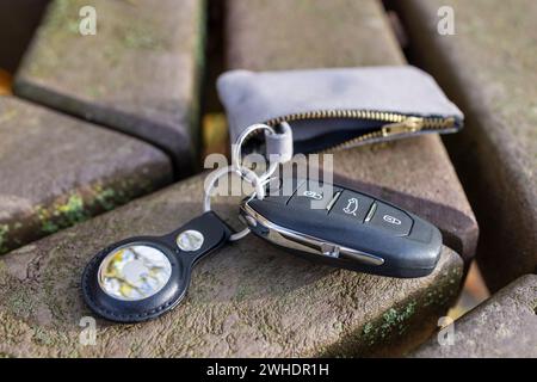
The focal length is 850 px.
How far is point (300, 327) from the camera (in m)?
0.30
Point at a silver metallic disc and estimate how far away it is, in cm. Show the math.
Location: (134, 272)
Edge pixels: (99, 279), (171, 265)
Size in the image = sqrt((171 - 99)**2 + (279 - 265)**2) = 73 px
True size ~ 2.6 cm
Distance = focal length * true size / size in the image = 850 * 2.6 / 73 = 30.3 cm
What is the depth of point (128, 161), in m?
0.38
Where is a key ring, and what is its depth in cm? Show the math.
Location: (242, 176)
Edge pixels: (229, 240), (234, 167)
Size in the image = sqrt((234 - 229)**2 + (240 - 167)**2) = 73 px
True size ~ 2.7 cm
Distance = focal length * true size / size in the image = 850 * 2.7 / 73 = 31.4 cm
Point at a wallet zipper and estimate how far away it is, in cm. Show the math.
Location: (368, 115)
Edge pixels: (265, 122), (454, 127)
Size in the image = sqrt((454 - 265)**2 + (127 - 122)**2) = 189 px
True size ~ 8.2 cm
Distance = focal length * true size / size in the image = 850 * 8.2 / 189 = 36.9 cm
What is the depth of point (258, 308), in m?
0.31
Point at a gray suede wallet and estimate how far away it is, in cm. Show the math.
Location: (339, 104)
Edge pixels: (222, 102), (461, 114)
Size in the image = sqrt((461 - 222)**2 + (114 - 102)**2) = 239 px
True size ~ 10.5 cm
Distance = focal length * true size / size in the image = 850 * 10.5 / 239 = 37.3 cm
